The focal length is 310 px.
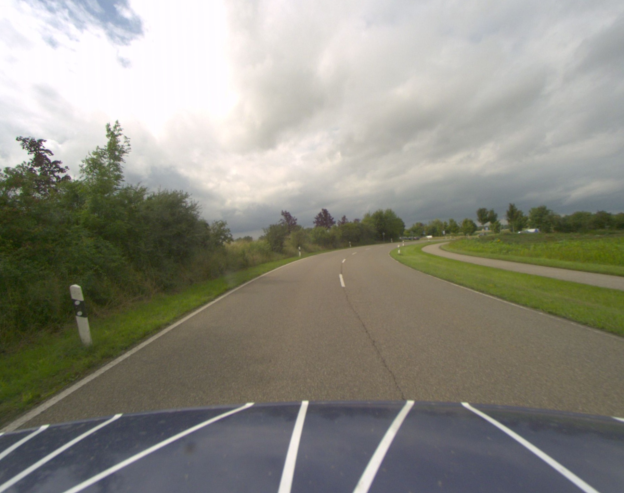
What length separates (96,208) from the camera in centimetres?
915

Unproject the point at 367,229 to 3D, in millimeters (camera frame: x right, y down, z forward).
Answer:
(12686, -3892, 72518)

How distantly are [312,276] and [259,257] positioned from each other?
9403 mm

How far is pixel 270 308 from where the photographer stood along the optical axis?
802 cm

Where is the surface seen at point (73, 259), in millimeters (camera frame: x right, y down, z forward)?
(-5615, 301, 7169)

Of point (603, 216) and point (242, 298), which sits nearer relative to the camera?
point (242, 298)

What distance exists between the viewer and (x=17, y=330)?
17.3ft

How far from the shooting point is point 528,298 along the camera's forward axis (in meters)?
8.88

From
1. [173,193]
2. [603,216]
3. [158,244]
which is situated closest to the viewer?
[158,244]

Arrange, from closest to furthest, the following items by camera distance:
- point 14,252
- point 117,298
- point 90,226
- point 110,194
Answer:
point 14,252
point 117,298
point 90,226
point 110,194

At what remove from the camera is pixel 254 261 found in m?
21.7

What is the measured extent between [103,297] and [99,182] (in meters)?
3.99

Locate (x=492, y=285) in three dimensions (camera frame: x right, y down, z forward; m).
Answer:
(6.52, 1.41, 11.46)

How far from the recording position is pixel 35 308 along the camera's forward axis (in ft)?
18.1

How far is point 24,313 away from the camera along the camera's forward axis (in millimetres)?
5314

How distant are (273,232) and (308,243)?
13.2 metres

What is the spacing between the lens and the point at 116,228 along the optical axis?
30.5ft

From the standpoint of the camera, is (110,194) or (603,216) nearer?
(110,194)

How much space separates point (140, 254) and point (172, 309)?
3.22m

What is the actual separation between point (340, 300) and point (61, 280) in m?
6.78

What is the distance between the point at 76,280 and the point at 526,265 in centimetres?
2050

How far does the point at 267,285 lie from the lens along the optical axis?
1221 centimetres
